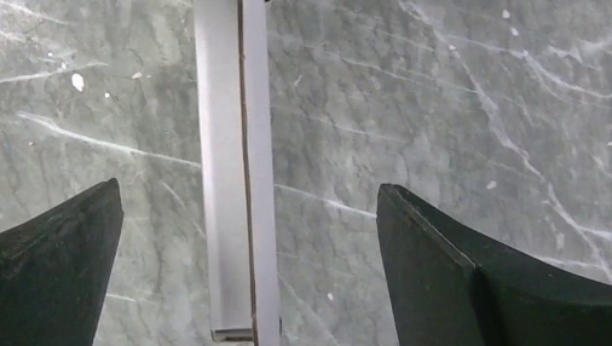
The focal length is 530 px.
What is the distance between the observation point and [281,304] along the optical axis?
11.30 inches

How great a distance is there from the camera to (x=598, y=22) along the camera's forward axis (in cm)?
29.7

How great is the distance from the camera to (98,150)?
0.838 feet

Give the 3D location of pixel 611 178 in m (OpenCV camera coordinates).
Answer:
(0.175, 0.002, 0.314)

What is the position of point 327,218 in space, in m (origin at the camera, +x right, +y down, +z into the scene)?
(0.011, 0.024, 0.284)

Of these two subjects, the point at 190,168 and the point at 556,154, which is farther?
the point at 556,154

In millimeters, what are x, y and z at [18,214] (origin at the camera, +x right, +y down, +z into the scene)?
(-143, 21, 253)

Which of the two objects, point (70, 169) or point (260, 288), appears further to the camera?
point (70, 169)

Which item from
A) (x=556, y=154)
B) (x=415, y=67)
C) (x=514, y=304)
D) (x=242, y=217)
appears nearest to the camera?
(x=514, y=304)

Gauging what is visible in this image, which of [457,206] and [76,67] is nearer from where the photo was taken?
[76,67]

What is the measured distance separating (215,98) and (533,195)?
20.7 cm

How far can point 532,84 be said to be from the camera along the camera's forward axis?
295 millimetres

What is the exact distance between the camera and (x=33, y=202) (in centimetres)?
25.3

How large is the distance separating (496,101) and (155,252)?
200 mm

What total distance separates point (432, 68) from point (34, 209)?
0.714ft

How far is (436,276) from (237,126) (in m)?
0.097

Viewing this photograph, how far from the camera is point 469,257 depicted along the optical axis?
0.093 metres

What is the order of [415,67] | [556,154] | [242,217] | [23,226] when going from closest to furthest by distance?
[23,226] < [242,217] < [415,67] < [556,154]

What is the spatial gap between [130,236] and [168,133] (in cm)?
5.6

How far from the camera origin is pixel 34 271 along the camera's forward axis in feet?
0.308

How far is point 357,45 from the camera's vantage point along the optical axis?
0.895 feet

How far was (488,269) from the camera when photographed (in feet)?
0.285

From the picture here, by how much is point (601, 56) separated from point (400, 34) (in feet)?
0.389
